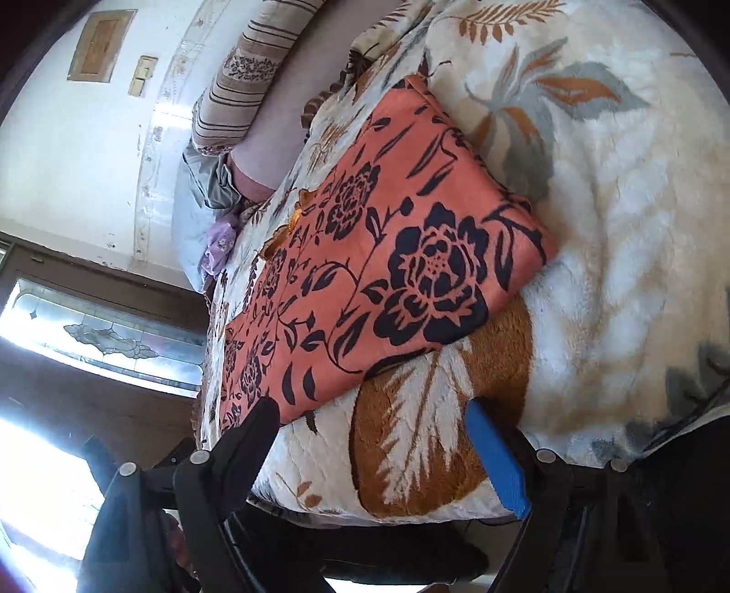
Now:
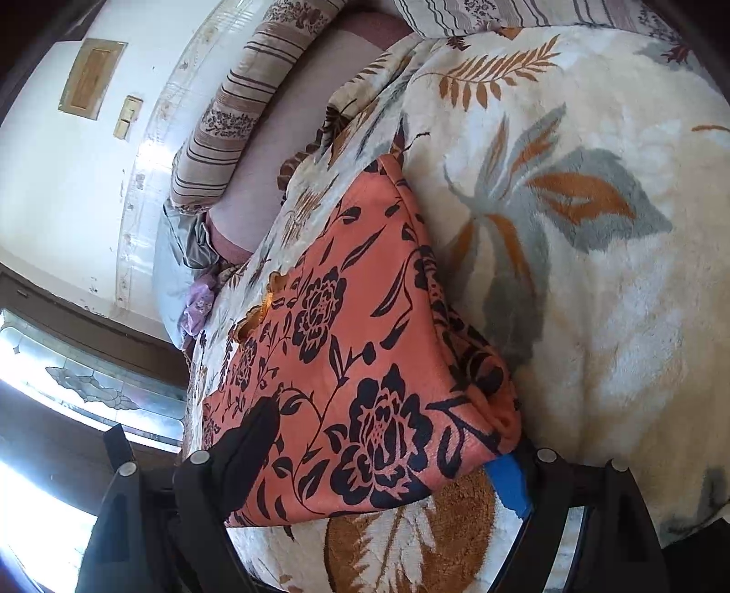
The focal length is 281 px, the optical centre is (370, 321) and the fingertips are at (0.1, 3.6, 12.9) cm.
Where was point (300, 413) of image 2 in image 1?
[335, 282]
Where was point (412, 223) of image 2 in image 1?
[440, 115]
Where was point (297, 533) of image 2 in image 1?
[320, 423]
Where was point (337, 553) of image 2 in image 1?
[364, 434]
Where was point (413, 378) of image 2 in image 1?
[463, 204]
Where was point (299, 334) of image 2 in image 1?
[332, 223]
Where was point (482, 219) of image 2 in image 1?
[498, 112]
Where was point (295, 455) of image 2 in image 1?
[329, 322]
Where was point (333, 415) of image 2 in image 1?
[370, 274]
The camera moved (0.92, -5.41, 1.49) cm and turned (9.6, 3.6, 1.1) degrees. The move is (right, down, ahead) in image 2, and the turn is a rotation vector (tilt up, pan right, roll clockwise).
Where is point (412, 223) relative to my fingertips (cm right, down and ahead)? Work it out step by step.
In image 1: (440, 115)
Lens distortion: too large to triangulate
Depth by eye ~ 14.9 cm
Right of the camera ~ 2.4 cm
Down from the camera ~ -5.5 cm
From the fingertips = (right, down, depth) - fingertips = (2.4, -5.5, 14.9) - (0.1, 3.6, 12.9) = (2.3, -9.1, 2.0) cm
Between the fingers? no
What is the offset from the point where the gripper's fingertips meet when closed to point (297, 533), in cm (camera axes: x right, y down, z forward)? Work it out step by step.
In image 1: (320, 423)
Lens distortion: too large to triangulate
Depth by eye ~ 16.7 cm
Right of the camera ~ -5.6 cm
Down from the camera ~ 16.5 cm
From the fingertips = (right, down, depth) - fingertips = (-5.6, 16.5, 16.7) - (0.1, 3.6, 12.9) = (-5.7, 12.9, 3.8) cm
Between the fingers? no
